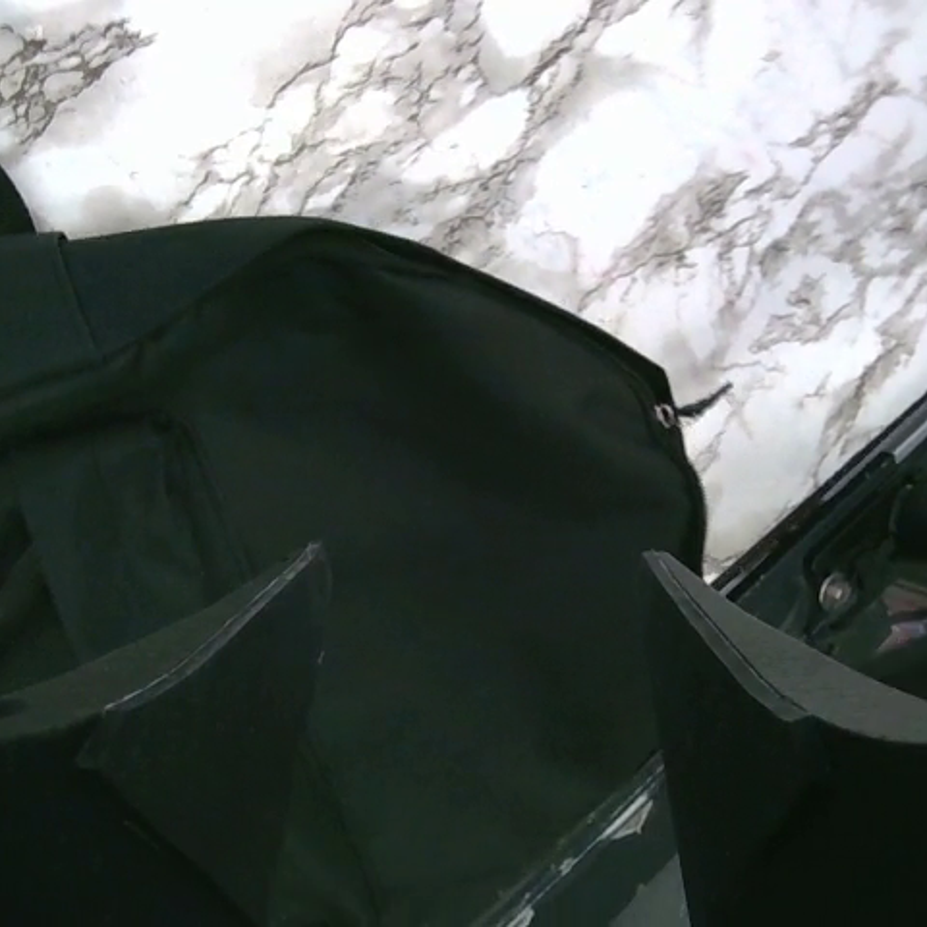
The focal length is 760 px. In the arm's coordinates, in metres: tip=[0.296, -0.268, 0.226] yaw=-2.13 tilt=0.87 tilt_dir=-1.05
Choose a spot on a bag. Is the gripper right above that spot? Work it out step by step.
Bag: pixel (138, 416)
Where the gripper would land: (312, 482)
Error right in the picture ≈ -0.054 m
Error up in the picture ≈ 0.025 m
Picture right, in the arm's axes = (cos(yaw), sin(yaw)) = (cos(-2.13), sin(-2.13)) = (-0.531, -0.848)
Picture up, in the arm's axes = (-sin(yaw), cos(yaw)) = (0.848, -0.531)
Move = error right × picture right + error up × picture up = -0.054 × (-0.531, -0.848) + 0.025 × (0.848, -0.531) = (0.050, 0.033) m
Goal = tip + move = (0.296, -0.268) + (0.050, 0.033) = (0.346, -0.235) m
Length of the move = √(0.050² + 0.033²) = 0.060 m
Lined up (within 0.02 m)? 0.060 ≥ 0.02, so no
